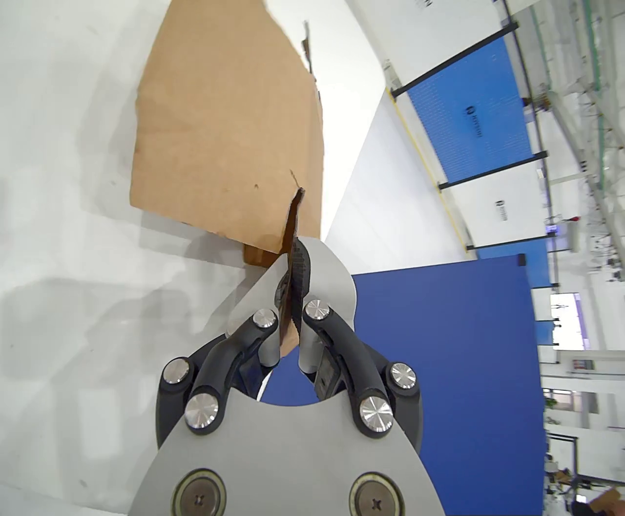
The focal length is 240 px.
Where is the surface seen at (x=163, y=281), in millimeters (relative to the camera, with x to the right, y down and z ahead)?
(-68, 13, 123)

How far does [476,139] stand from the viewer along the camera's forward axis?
248.4 cm

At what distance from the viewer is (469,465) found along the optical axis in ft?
1.054

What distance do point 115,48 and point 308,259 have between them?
0.536ft

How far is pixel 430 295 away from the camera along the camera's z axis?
1.761 ft

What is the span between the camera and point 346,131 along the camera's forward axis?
0.273 meters

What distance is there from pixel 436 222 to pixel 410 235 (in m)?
0.856

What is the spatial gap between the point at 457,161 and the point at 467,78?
0.964 metres

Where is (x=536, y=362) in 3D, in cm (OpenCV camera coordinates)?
(39.0, 16.9, 34.0)

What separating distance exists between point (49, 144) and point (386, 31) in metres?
3.053

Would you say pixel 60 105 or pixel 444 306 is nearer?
pixel 60 105

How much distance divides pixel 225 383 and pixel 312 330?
33 mm

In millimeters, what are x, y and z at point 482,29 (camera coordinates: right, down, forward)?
(1640, -1969, 1749)

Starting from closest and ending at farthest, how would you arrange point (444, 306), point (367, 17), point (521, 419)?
point (521, 419) → point (444, 306) → point (367, 17)

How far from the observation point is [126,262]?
114 millimetres

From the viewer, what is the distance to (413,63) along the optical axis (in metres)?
2.191

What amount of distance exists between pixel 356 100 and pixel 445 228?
3.127 meters

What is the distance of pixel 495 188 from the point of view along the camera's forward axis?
9.488 ft

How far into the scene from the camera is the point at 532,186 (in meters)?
2.652

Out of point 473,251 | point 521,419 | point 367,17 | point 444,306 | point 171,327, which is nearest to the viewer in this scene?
point 171,327

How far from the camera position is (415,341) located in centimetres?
49.0

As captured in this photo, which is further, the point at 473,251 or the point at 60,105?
the point at 473,251

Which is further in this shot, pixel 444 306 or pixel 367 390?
pixel 444 306
